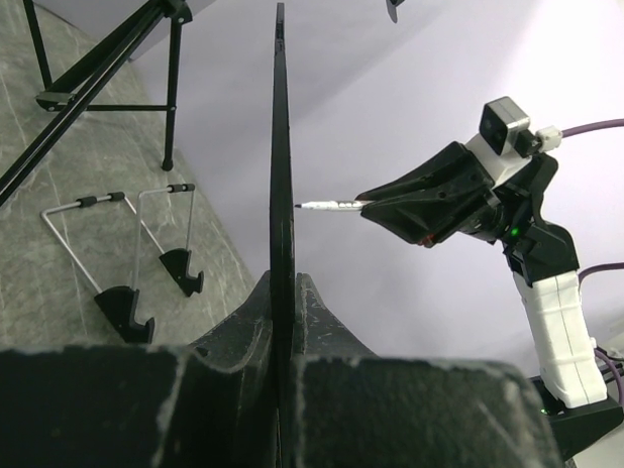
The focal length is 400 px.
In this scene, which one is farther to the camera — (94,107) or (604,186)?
(604,186)

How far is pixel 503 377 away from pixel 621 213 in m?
0.932

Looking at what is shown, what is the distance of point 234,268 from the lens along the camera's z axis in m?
0.760

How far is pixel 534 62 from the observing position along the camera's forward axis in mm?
755

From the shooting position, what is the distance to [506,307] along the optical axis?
80.5cm

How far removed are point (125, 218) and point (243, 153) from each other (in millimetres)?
363

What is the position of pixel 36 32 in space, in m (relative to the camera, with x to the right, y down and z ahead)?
(-0.337, -0.247, 0.475)

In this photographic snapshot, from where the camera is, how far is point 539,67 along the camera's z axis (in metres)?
0.755

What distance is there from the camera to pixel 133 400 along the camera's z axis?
3.2 cm

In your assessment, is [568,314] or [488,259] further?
[488,259]

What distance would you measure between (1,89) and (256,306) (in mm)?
504

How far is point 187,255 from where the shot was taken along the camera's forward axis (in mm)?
550

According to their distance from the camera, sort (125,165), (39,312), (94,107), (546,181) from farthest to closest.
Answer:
(125,165), (94,107), (546,181), (39,312)

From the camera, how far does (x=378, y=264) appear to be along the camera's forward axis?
0.827 meters

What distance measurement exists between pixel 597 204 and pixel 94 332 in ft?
2.858

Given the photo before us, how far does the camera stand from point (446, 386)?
0.033 metres

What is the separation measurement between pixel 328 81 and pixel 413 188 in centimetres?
48.5

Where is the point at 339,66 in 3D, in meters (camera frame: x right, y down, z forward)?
(0.056, -0.341, 0.798)

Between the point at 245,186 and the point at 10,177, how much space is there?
54.4 cm

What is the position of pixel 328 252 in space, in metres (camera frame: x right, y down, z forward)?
(0.035, 0.039, 0.838)

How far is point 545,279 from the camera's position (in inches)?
18.26

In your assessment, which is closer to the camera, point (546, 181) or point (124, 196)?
point (546, 181)

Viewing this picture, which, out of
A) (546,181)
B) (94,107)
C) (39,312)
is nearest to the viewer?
(39,312)
